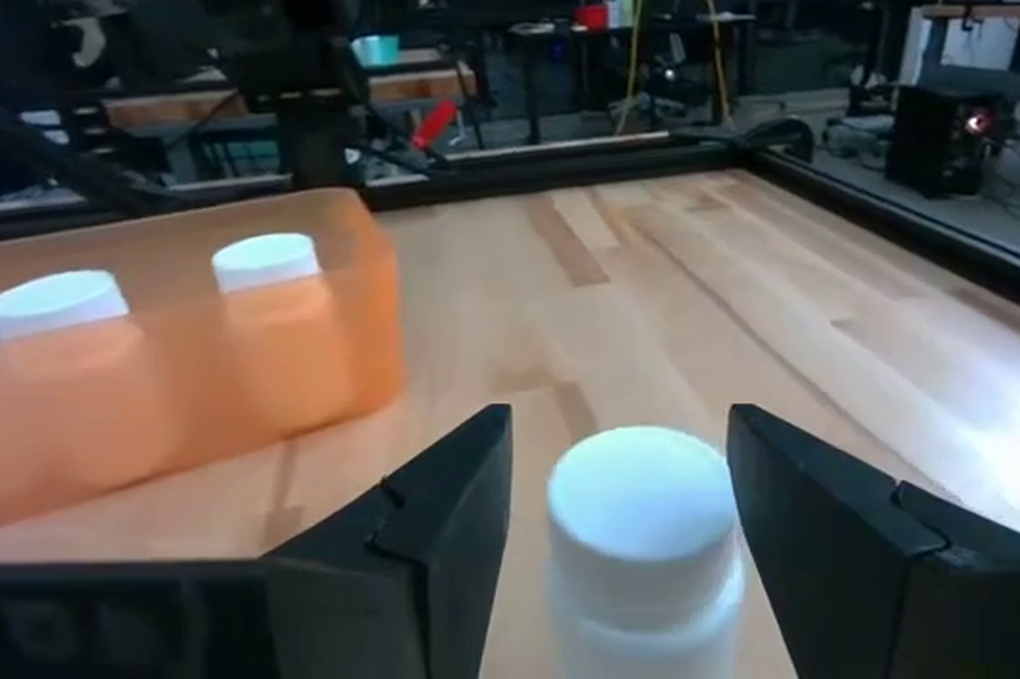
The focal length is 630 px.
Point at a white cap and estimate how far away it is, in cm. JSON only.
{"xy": [268, 259], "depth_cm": 22.9}
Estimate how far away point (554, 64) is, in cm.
398.9
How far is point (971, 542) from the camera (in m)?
0.061
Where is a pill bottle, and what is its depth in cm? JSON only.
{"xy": [83, 364], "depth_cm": 20.7}
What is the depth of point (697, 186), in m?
0.525
